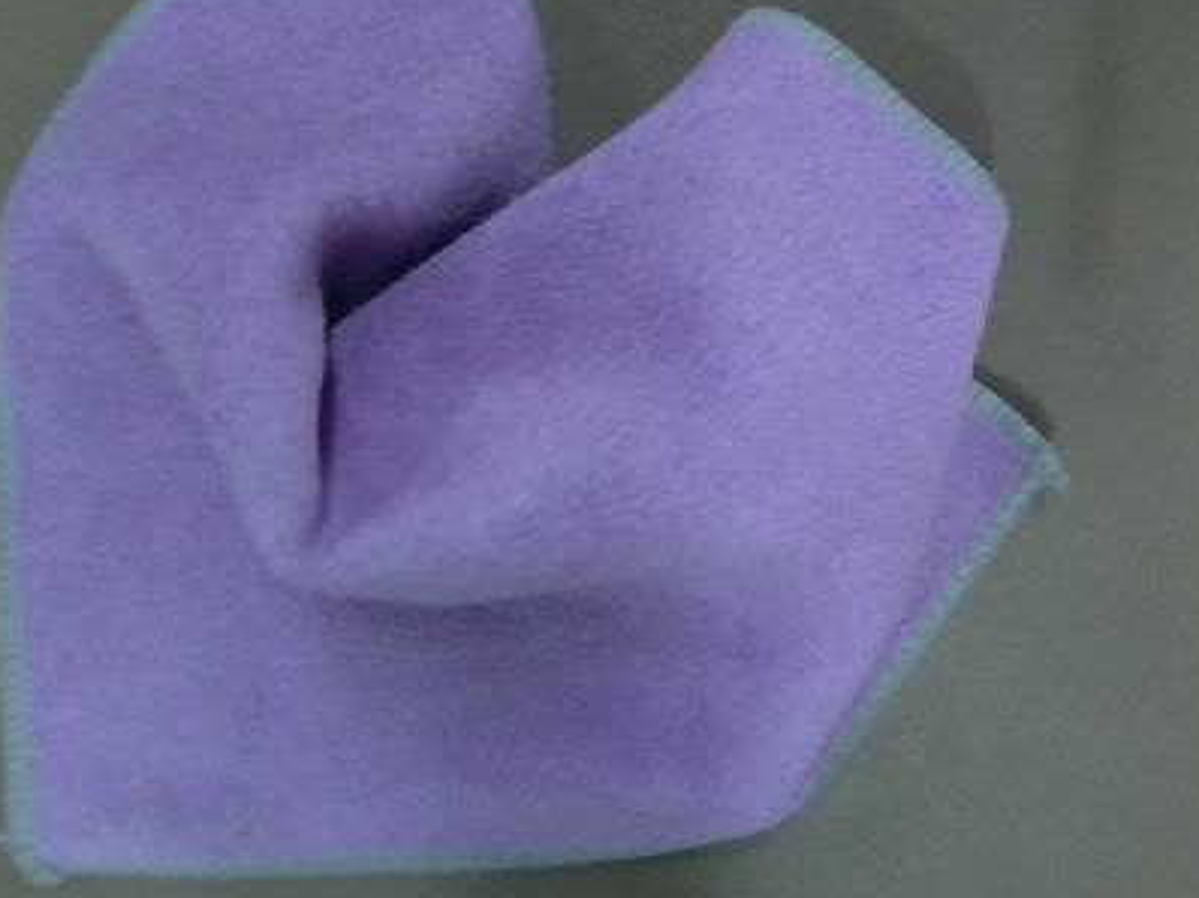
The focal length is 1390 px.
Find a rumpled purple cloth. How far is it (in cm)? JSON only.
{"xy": [483, 465], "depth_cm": 20.3}
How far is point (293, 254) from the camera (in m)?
0.21
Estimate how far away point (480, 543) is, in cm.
19.8
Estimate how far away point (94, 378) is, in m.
0.25
